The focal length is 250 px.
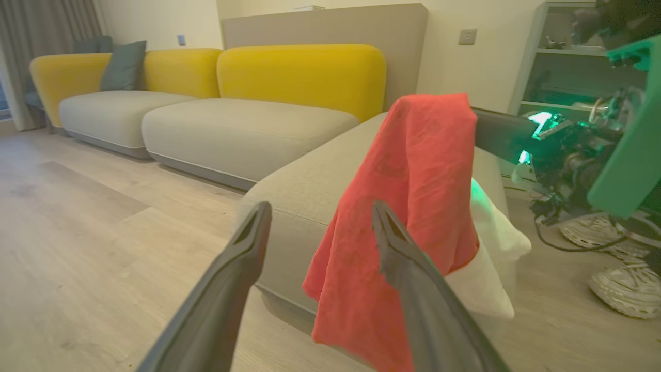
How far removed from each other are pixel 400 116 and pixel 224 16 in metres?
2.56

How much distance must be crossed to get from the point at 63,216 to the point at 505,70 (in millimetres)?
2404

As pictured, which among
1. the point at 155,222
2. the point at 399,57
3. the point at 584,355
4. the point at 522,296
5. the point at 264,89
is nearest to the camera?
the point at 584,355

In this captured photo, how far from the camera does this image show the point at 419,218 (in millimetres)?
147

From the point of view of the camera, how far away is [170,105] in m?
1.60

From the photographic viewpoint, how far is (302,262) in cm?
52.9

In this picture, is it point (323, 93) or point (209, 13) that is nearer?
point (323, 93)

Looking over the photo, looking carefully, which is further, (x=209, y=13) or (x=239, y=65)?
(x=209, y=13)

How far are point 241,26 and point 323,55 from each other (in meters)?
0.97

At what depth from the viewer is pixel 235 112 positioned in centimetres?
131.0

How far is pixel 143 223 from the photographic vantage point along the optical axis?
3.452ft

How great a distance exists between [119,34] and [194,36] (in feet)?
4.35

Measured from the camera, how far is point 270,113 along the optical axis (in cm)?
130.3

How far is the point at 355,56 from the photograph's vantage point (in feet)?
4.49

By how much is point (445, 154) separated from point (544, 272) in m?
0.97

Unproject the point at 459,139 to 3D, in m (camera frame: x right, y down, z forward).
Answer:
(0.080, -0.024, 0.150)

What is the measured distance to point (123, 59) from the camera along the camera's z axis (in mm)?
2159

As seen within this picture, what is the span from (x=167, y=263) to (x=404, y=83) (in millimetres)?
1499

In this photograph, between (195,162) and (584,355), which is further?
(195,162)

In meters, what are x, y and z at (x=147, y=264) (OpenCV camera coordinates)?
(-0.617, 0.293, 0.850)

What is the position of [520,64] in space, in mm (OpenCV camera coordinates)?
(1096, -650, 1380)

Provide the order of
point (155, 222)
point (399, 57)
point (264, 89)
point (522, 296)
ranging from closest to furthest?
point (522, 296), point (155, 222), point (399, 57), point (264, 89)

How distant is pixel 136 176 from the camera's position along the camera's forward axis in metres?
1.47
